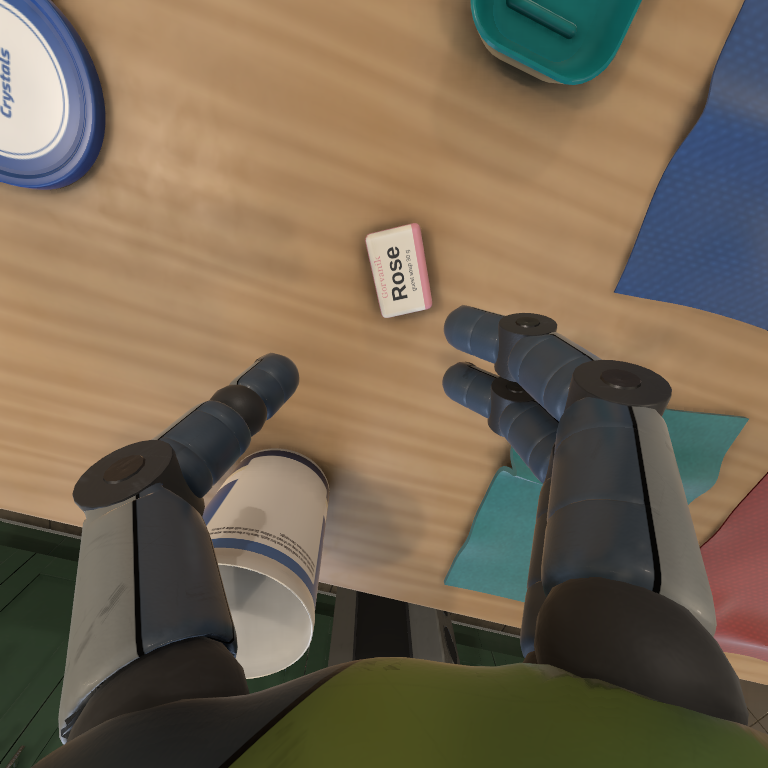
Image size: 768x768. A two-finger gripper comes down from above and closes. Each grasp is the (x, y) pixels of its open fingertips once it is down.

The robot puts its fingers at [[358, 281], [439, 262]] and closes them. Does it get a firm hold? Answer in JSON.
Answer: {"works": true}

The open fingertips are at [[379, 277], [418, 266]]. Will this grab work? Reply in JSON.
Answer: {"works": false, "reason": "too_narrow"}

